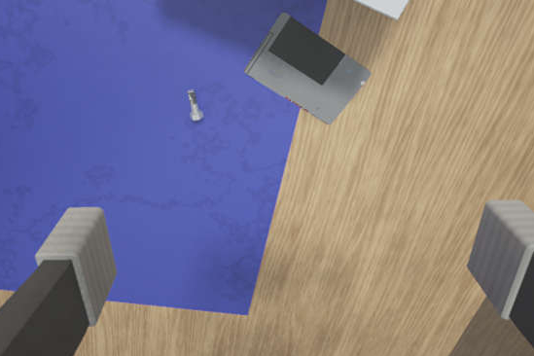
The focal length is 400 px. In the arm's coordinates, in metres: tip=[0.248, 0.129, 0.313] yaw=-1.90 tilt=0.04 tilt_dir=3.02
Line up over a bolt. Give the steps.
Bolt: pixel (194, 106)
Going straight down, the gripper lands at: (260, 35)
Error right in the image: about -0.054 m
Error up in the image: about -0.052 m
Image right, in the arm's axes = (cos(yaw), sin(yaw)) = (cos(-1.90), sin(-1.90)) = (-0.323, -0.946)
Image up, in the arm's axes = (-sin(yaw), cos(yaw)) = (0.946, -0.323)
Move = error right * image right + error up * image up = -0.054 * (-0.323, -0.946) + (-0.052) * (0.946, -0.323) = (-0.032, 0.068) m
New position = tip + move = (0.248, 0.129) + (-0.032, 0.068) = (0.216, 0.197) m
Distance to move = sqrt((-0.032)^2 + 0.068^2) = 0.075 m
Already lined up (within 0.02 m)? 0.075 >= 0.02, so no
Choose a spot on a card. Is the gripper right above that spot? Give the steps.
Card: pixel (306, 69)
Going straight down, the gripper lands at: (260, 35)
Error right in the image: about 0.035 m
Error up in the image: about -0.026 m
Image right, in the arm's axes = (cos(yaw), sin(yaw)) = (cos(-1.90), sin(-1.90)) = (-0.323, -0.946)
Image up, in the arm's axes = (-sin(yaw), cos(yaw)) = (0.946, -0.323)
Move = error right * image right + error up * image up = 0.035 * (-0.323, -0.946) + (-0.026) * (0.946, -0.323) = (-0.036, -0.025) m
New position = tip + move = (0.248, 0.129) + (-0.036, -0.025) = (0.212, 0.104) m
Distance to move = sqrt((-0.036)^2 + (-0.025)^2) = 0.044 m
Lined up (within 0.02 m)? 0.044 >= 0.02, so no
